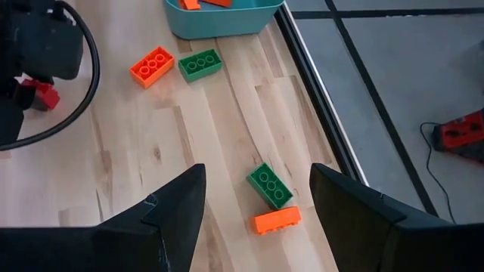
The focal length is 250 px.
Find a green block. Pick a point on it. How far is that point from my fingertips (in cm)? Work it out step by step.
Where the fingertips would meet: at (264, 175), depth ~ 10.9 cm
Green block: at (270, 186), depth ~ 35.4 cm
Forward = object depth - fingertip depth = 35.4 - 10.9 = 24.5 cm
Right of the fingertips ~ 3.2 cm
Down from the fingertips ~ 5.7 cm
Total distance = sqrt(forward**2 + right**2 + down**2) = sqrt(24.5**2 + 3.2**2 + 5.7**2) = 25.4 cm
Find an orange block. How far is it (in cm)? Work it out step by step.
Position in the image: (277, 220)
Opposite edges: (252, 227), (300, 214)
Size in the image = sqrt((300 - 252)**2 + (227 - 214)**2) = 50 px
Actual size ~ 6.8 cm
Distance from the camera = focal length * actual size / size in the image = 250 * 6.8 / 50 = 34.0 cm
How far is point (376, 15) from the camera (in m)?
1.939
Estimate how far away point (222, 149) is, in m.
0.375
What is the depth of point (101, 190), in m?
0.317
